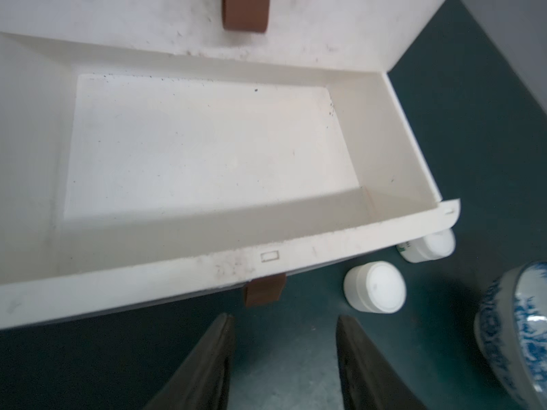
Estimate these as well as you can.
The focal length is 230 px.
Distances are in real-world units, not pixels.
direct distance the point at column 15, row 350–the point at column 461, row 50: 60.7 centimetres.
depth offset the point at column 461, row 50 relative to the point at column 174, row 185: 19.0 centimetres.
closest to lens, the point at column 372, row 336 or the point at column 15, row 350: The point at column 15, row 350.
the point at column 174, row 185 → the point at column 537, row 134 length: 52.1 centimetres.
the point at column 537, row 134 range from camera: 33.4 centimetres.
distance from camera to the point at column 479, row 369: 19.0 centimetres.
estimated depth of the point at column 308, row 333: 17.1 centimetres.
